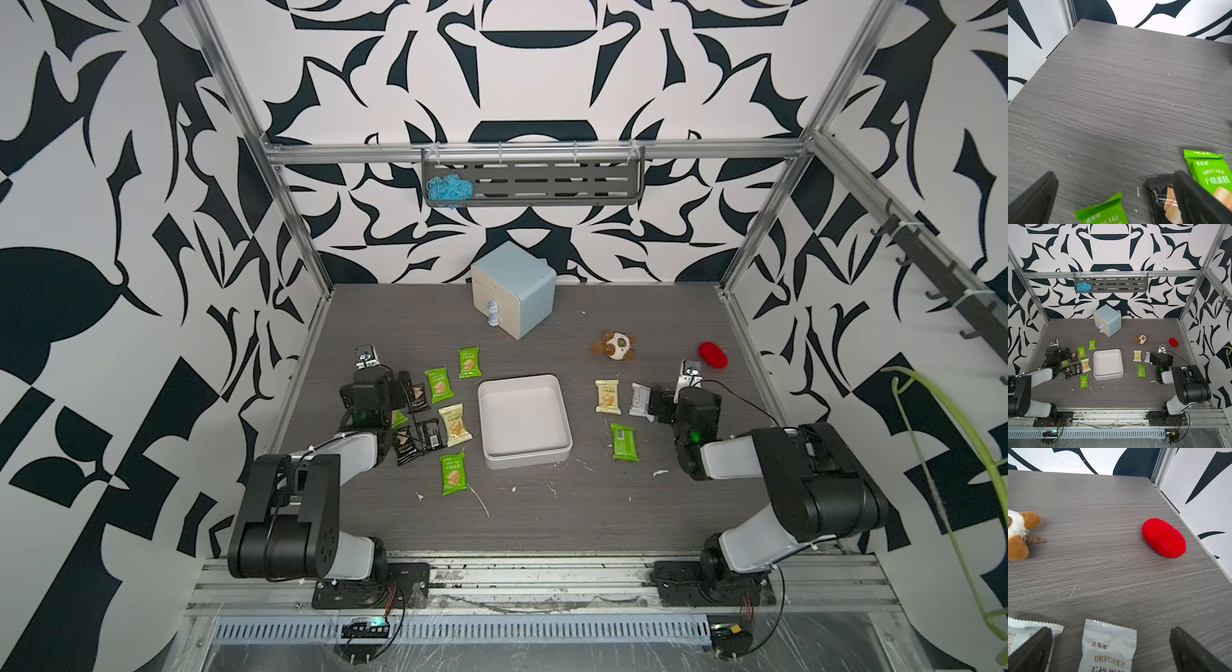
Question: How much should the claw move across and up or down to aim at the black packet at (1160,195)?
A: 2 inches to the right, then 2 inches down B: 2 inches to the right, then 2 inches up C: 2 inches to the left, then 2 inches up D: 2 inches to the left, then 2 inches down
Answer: A

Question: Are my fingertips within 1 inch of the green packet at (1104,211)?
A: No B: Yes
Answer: A

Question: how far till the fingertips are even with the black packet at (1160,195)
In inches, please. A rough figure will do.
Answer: 1 inch.

